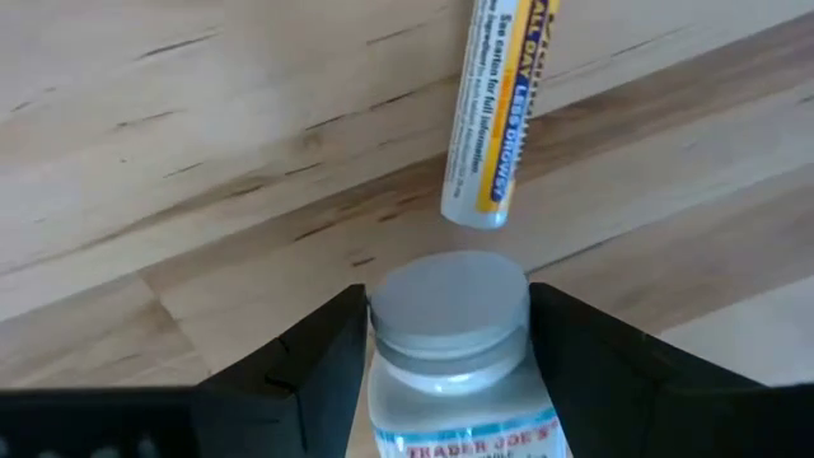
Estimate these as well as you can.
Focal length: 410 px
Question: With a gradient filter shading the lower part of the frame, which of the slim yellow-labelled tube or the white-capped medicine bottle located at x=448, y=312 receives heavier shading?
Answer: The white-capped medicine bottle.

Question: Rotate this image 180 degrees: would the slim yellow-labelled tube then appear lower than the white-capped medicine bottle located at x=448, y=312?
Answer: Yes.

